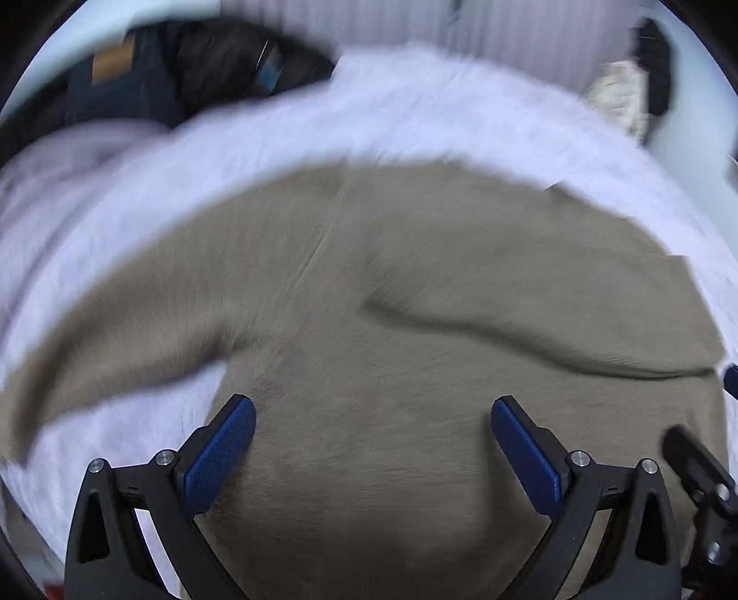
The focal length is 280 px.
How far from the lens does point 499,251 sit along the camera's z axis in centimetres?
18.8

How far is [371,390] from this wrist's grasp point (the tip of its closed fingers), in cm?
0.1

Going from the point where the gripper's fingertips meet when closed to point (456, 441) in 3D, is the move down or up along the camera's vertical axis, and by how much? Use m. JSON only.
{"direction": "down", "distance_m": 0.022}

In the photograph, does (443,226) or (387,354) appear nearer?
(387,354)

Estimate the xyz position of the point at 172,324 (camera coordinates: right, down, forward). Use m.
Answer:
(-0.124, 0.005, 0.146)

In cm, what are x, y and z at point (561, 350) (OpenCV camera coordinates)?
(11.7, 2.1, 14.6)

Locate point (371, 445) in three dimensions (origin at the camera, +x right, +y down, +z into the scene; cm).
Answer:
(0.0, 5.7, 11.6)

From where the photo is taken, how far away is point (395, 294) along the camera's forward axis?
0.535 ft

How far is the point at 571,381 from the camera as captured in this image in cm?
13.5

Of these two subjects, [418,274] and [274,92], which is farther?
[274,92]

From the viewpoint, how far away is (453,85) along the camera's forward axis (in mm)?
494

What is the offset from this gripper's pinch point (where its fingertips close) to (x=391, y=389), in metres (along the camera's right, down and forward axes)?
(0.010, 0.000, 0.002)

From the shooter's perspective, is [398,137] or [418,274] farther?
[398,137]

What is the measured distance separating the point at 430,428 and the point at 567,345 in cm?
10.6

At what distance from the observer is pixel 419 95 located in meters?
0.386

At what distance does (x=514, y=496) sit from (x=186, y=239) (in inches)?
9.94

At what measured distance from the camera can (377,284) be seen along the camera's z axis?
166 mm

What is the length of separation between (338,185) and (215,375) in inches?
6.54

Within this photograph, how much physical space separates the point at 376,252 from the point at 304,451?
0.123 metres

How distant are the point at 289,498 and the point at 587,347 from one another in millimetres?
191

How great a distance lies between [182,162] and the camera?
27.8 centimetres

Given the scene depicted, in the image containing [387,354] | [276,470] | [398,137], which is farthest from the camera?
[398,137]

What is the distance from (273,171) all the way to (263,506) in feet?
0.908

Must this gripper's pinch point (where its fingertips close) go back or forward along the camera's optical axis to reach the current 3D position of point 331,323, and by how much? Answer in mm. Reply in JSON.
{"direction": "forward", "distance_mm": 22}

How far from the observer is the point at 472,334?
15.1 cm

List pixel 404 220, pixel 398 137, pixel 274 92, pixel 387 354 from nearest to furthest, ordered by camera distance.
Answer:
pixel 387 354, pixel 404 220, pixel 398 137, pixel 274 92

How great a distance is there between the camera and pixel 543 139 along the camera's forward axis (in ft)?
1.110
